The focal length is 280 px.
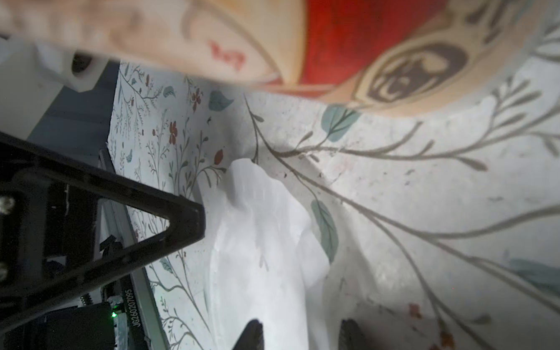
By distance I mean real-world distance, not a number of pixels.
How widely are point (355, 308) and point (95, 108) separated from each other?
1.613ft

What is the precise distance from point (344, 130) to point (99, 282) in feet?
0.38

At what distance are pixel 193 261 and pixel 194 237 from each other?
78 mm

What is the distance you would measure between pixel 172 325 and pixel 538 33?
0.830 ft

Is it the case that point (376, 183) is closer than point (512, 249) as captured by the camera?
No

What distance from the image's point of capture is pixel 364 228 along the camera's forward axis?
96 millimetres

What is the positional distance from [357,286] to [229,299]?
8.9 centimetres

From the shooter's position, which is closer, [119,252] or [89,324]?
[119,252]

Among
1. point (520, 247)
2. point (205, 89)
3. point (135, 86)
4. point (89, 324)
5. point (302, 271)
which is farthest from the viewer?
point (135, 86)

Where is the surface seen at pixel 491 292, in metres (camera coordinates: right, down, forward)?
(0.053, 0.028, 0.065)

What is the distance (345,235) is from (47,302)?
0.364ft

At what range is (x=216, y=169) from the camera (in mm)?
183

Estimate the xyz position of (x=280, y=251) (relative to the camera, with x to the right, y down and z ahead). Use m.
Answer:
(0.001, 0.033, 0.129)

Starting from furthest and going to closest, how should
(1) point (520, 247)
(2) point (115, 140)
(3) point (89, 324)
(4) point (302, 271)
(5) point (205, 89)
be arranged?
(2) point (115, 140) > (3) point (89, 324) > (5) point (205, 89) > (4) point (302, 271) > (1) point (520, 247)

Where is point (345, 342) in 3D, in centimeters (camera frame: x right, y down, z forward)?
(2.0, 4.8, 8.4)

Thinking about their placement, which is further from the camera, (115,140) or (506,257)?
(115,140)

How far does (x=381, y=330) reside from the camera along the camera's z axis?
8.8 cm

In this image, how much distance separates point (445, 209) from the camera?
75 millimetres

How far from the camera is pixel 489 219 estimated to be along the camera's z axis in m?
0.07

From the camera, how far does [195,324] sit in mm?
191

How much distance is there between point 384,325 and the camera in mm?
87

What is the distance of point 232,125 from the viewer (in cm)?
17.0

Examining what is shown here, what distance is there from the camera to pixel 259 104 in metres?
0.15
